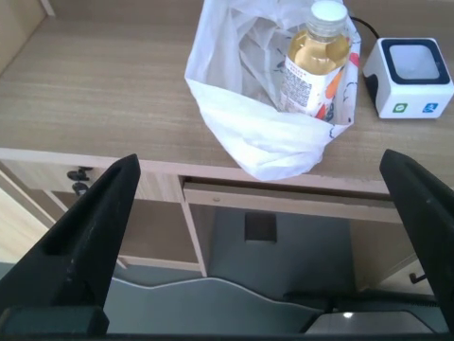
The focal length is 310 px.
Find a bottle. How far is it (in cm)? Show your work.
Location: (319, 48)
Edges: (289, 50), (342, 65)
Apparent size = √((342 - 289)² + (65 - 50)²) = 55 px
Actual size ≈ 6.2 cm
Distance = focal length · actual size / apparent size = 310 · 6.2 / 55 = 34.9 cm
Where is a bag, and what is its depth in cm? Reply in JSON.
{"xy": [274, 141], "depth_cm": 37.8}
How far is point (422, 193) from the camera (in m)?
0.102
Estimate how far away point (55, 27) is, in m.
0.590
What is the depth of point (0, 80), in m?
0.508
